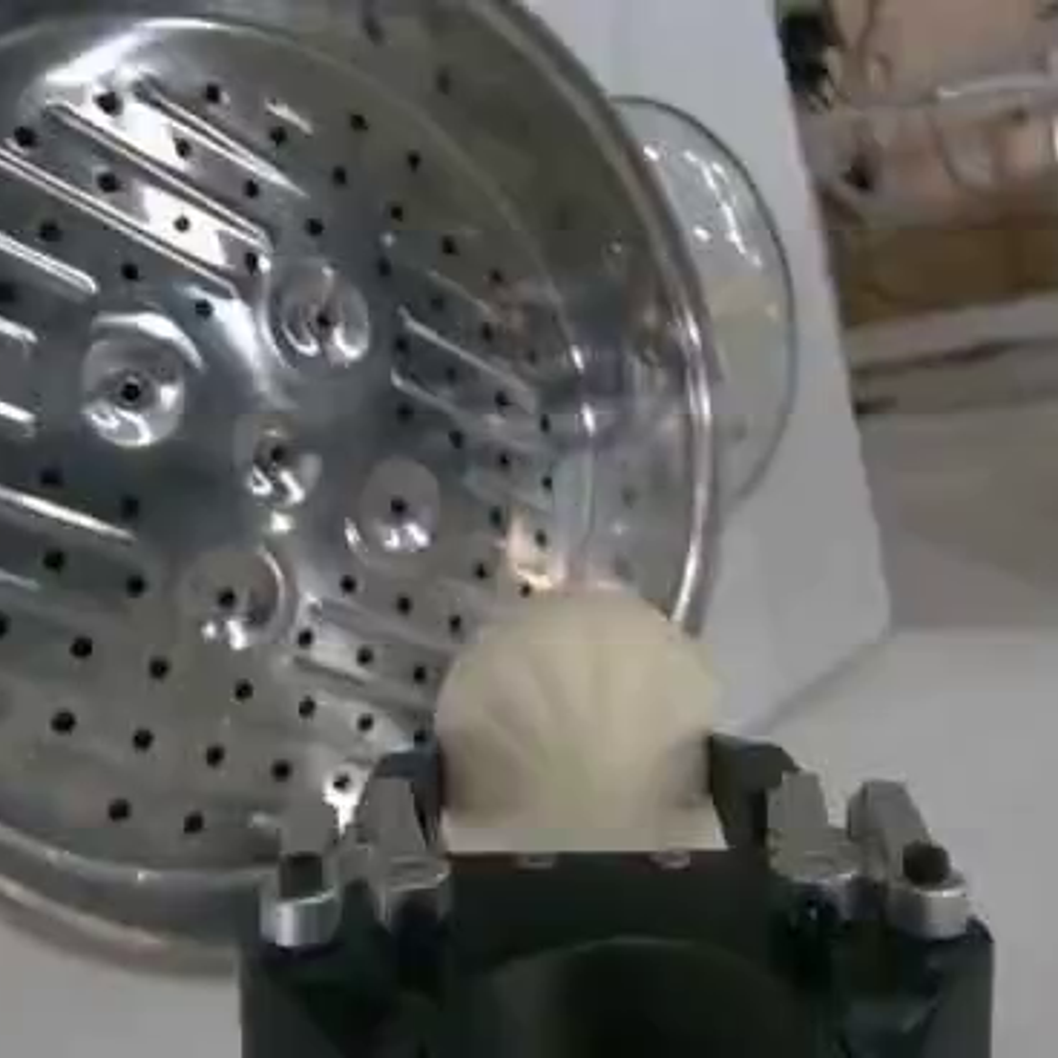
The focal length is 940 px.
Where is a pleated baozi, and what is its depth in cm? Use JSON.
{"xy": [573, 717], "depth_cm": 19.3}
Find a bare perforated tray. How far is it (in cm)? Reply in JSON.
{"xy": [188, 435], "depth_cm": 30.5}
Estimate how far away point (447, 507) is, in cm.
36.5
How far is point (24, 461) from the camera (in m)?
0.277
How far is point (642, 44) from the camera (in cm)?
63.0
